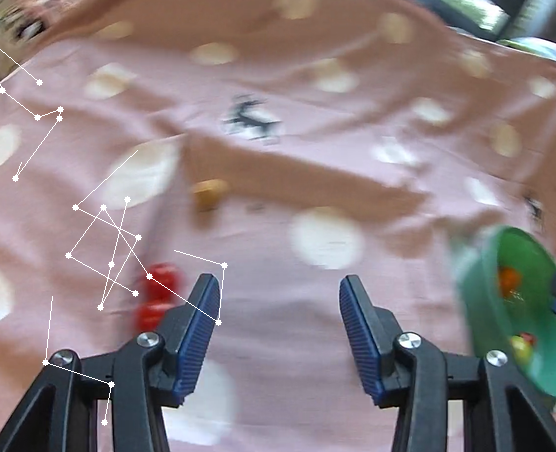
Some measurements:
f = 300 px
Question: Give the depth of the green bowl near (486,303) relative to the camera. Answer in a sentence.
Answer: The depth is 20.7 cm.

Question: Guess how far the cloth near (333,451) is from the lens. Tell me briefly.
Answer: Approximately 17.1 cm.

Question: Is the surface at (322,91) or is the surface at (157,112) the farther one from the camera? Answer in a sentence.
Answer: It's the surface at (322,91).

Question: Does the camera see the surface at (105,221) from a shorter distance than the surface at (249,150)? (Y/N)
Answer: Y

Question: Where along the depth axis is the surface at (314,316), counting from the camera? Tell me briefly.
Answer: Estimated at 23.7 cm.

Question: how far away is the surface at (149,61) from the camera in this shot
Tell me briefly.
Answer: Roughly 37.5 cm from the viewpoint.

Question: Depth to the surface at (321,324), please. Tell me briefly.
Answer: About 23.5 cm from the camera.

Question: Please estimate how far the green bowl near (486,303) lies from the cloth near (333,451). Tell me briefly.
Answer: Just about 17.0 cm.

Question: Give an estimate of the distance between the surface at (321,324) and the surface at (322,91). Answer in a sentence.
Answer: I get 34.8 cm.

